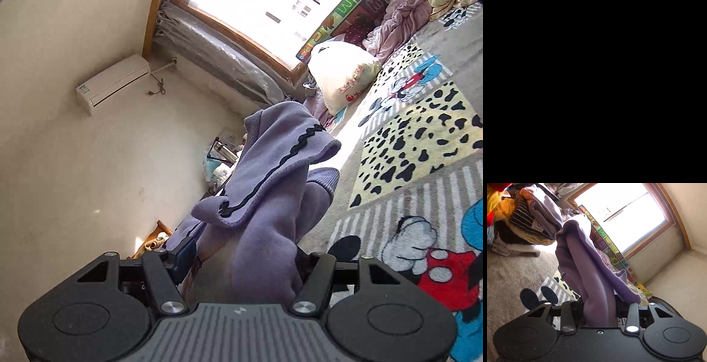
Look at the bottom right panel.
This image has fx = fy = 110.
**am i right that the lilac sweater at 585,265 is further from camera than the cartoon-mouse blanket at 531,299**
No.

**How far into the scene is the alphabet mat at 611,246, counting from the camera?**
179.6 cm.

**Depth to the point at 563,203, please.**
149.2 cm.

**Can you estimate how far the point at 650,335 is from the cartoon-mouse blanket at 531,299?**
30.1 cm.

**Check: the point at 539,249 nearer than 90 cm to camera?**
Yes.

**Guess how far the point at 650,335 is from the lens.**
4.9 cm.

